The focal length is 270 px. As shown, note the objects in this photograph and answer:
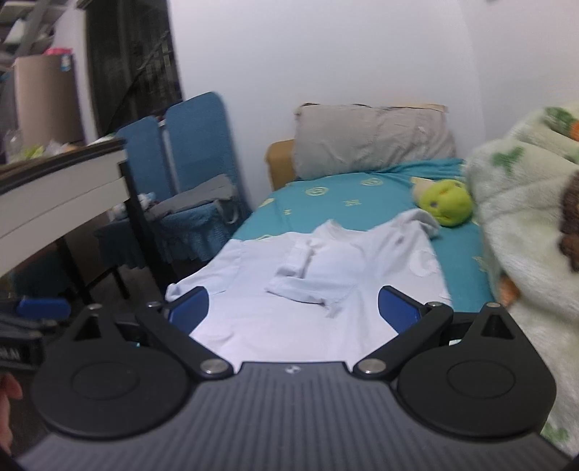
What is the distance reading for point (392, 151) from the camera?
38.21 inches

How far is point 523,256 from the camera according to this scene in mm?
181

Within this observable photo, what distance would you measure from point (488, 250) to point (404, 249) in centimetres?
14.1

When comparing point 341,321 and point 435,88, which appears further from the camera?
point 435,88

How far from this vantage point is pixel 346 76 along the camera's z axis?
1.100 meters

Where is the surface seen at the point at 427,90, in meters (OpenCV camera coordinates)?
(0.635, -0.632, 1.045)

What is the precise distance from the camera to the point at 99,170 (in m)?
0.612

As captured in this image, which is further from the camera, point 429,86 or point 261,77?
point 261,77

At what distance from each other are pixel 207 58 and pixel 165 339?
1.493m

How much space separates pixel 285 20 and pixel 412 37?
0.621m

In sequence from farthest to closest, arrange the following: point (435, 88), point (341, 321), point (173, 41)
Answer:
point (173, 41), point (435, 88), point (341, 321)

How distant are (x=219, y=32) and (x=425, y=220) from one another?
1.342 metres

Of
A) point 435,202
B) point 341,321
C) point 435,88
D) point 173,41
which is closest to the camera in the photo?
point 341,321

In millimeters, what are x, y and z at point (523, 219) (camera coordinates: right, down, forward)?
(228, -4, 195)

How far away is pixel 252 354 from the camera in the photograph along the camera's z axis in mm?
296

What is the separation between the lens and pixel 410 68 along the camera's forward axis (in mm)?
1023

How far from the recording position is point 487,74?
85.0 cm

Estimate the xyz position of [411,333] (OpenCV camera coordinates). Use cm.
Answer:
(3.5, 3.3, 7.0)

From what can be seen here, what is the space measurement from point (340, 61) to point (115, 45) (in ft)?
5.318

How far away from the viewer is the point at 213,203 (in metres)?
1.030

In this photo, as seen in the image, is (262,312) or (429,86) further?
(429,86)

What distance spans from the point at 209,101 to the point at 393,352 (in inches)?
56.22

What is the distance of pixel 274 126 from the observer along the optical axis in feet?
4.121
